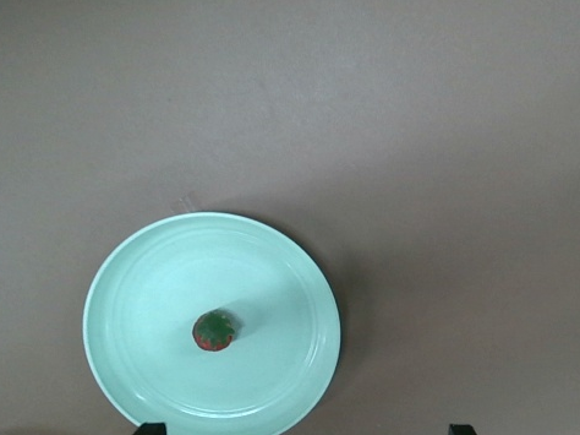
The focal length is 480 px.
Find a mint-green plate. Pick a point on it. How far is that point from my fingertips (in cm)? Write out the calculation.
Where the fingertips would meet: pixel (309, 434), depth: about 16.4 cm
Mint-green plate: pixel (190, 265), depth: about 37.6 cm
Forward = object depth - fingertip depth = 37.6 - 16.4 = 21.2 cm
Right of the fingertips: about -10.8 cm
Down from the fingertips: about -5.4 cm
Straight-line distance = sqrt(forward^2 + right^2 + down^2) = sqrt(21.2^2 + (-10.8)^2 + (-5.4)^2) = 24.4 cm
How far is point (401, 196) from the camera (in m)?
0.380
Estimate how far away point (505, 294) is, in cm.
40.2
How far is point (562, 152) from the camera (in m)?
0.380
